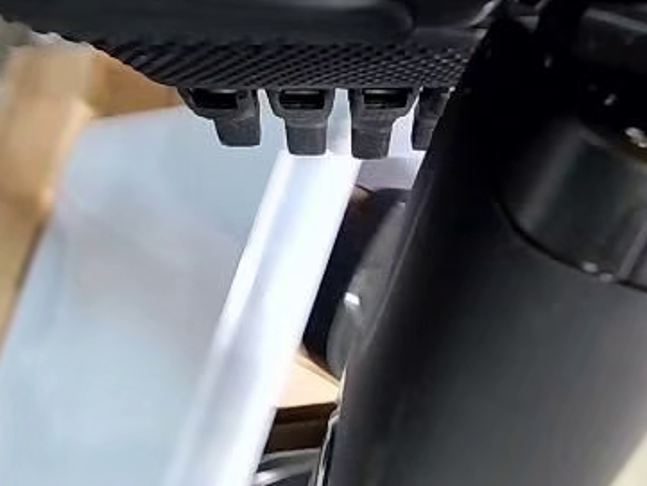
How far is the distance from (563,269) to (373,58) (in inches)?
1.63

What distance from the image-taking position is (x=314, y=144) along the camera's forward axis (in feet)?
0.62

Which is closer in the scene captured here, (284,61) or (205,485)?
(284,61)

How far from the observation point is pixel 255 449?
0.26 metres

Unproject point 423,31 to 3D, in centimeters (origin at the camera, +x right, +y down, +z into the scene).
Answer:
(1.2, -2.6, 6.5)

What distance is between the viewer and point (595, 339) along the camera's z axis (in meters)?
0.07

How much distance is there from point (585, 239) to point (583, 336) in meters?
0.01

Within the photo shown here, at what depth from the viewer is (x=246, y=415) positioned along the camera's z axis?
0.849 ft

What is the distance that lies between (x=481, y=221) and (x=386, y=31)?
0.03 metres

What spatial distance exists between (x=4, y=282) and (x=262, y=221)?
345 millimetres

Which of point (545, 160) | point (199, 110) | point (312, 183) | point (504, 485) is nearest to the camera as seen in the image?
point (545, 160)

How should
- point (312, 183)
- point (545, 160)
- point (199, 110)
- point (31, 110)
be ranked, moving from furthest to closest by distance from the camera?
point (31, 110), point (312, 183), point (199, 110), point (545, 160)

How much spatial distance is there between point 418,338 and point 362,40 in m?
0.04

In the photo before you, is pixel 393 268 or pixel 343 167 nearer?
pixel 393 268

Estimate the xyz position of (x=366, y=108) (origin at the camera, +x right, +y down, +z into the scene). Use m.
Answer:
(0.012, -0.036, 0.144)

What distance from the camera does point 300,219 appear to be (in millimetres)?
256

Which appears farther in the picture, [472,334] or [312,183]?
[312,183]

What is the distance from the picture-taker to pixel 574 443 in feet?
0.26

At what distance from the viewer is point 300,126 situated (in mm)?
169

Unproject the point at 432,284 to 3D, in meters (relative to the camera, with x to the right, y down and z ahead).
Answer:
(0.016, 0.006, 0.077)

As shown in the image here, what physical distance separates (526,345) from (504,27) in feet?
0.13

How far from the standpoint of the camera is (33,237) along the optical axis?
19.15 inches

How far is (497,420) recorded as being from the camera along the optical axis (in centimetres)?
8.0
